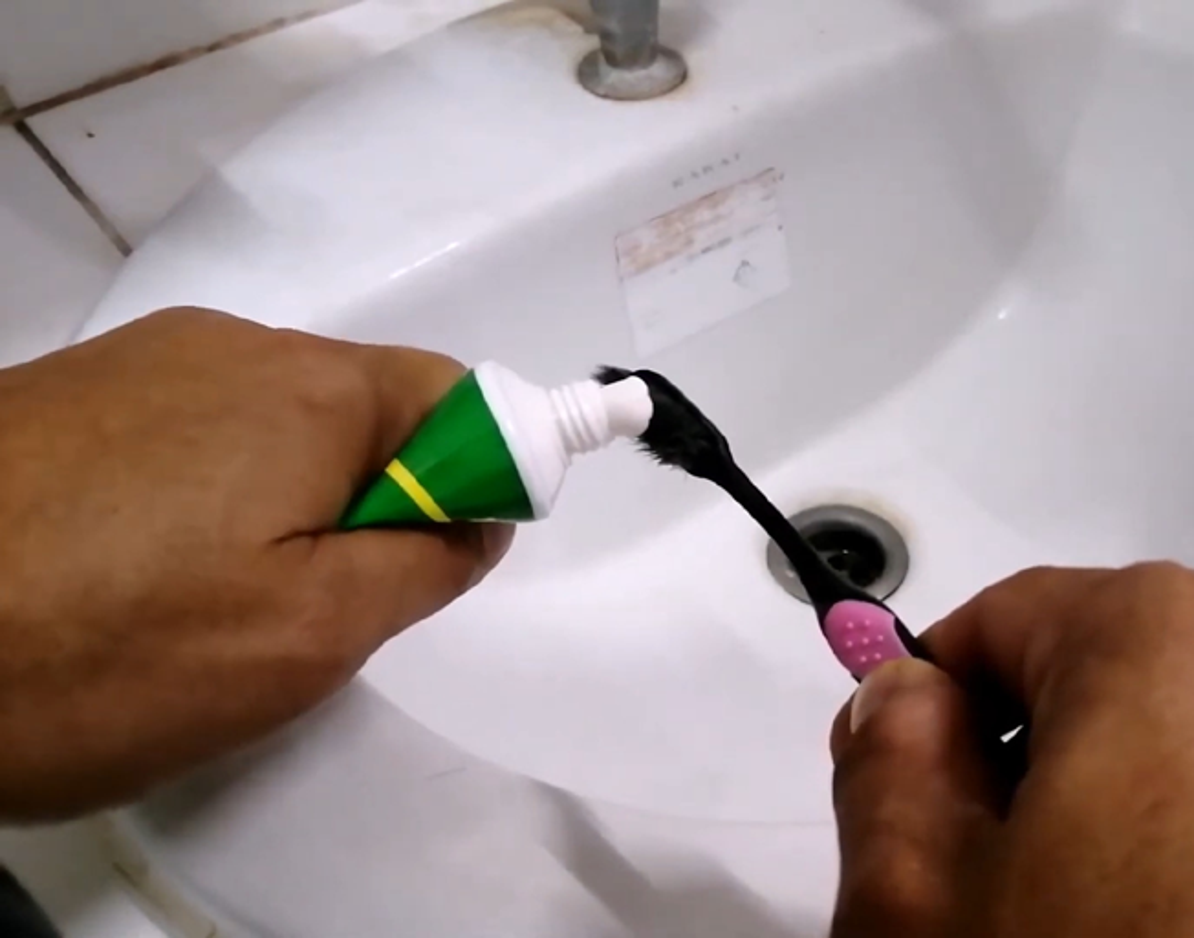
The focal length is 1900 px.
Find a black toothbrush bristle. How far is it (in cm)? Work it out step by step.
Pixel: (676, 427)
Edge pixels: (607, 365), (724, 475)
Size in pixels = sqrt((724 - 607)^2 + (475 - 365)^2) = 161 px
True size ≈ 3.3 cm
Depth = focal length * true size / size in pixels = 1900 * 3.3 / 161 = 38.9 cm
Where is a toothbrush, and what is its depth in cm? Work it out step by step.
Pixel: (824, 590)
Edge pixels: (608, 367), (1019, 774)
Size in pixels = sqrt((1019 - 608)^2 + (774 - 367)^2) = 578 px
True size ≈ 11.8 cm
Depth = focal length * true size / size in pixels = 1900 * 11.8 / 578 = 38.8 cm
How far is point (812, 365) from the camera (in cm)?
54.1
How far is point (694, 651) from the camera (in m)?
0.502
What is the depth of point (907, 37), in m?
0.498
